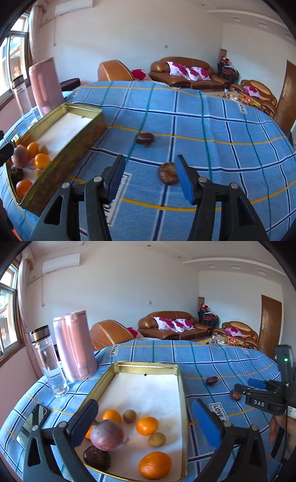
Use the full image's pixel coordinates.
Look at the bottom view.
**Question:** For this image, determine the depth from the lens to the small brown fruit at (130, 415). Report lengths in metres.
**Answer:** 0.203 m

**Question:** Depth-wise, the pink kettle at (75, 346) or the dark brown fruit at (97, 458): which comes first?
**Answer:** the dark brown fruit

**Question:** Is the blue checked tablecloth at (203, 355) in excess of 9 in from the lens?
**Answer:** yes

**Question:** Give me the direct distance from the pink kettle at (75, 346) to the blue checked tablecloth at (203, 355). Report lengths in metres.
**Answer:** 0.434 m

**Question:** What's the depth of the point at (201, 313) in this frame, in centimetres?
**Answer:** 332.5 cm

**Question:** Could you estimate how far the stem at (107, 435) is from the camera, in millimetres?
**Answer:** 125 mm

